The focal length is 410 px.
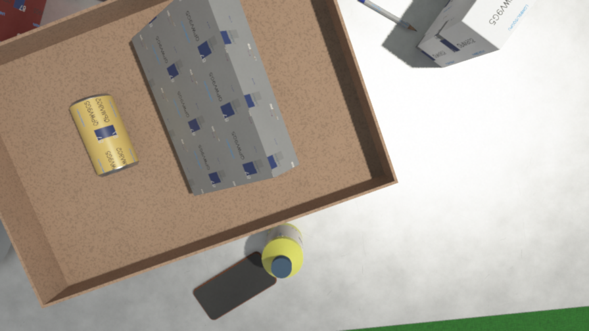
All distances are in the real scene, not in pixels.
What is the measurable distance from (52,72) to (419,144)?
0.626 metres

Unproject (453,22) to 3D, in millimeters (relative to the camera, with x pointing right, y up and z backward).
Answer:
(202, 182, -515)

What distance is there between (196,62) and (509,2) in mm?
395

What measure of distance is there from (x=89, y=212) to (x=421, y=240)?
0.579m

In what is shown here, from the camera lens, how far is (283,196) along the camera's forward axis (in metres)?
0.697

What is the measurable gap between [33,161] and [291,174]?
44.1cm

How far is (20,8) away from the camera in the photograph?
2.016 feet

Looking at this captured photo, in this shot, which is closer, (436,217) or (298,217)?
(298,217)

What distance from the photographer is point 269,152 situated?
52.6cm

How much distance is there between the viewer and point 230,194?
698mm

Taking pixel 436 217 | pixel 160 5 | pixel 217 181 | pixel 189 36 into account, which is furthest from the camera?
pixel 436 217

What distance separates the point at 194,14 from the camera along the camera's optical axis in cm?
52.1

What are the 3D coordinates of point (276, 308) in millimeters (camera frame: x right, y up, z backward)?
(-32, -256, -726)

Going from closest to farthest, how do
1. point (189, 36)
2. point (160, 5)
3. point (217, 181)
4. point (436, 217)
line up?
point (189, 36), point (217, 181), point (160, 5), point (436, 217)

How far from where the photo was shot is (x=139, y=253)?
2.336ft

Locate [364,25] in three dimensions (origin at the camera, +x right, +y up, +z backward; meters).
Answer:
(0.115, 0.230, -0.664)

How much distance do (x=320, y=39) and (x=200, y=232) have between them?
15.17 inches

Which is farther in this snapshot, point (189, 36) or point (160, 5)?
point (160, 5)

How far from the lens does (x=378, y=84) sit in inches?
26.61

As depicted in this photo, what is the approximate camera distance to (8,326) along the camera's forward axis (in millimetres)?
734

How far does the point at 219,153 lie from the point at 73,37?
1.090 ft

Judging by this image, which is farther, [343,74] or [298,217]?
[343,74]

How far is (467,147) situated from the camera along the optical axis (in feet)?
2.255
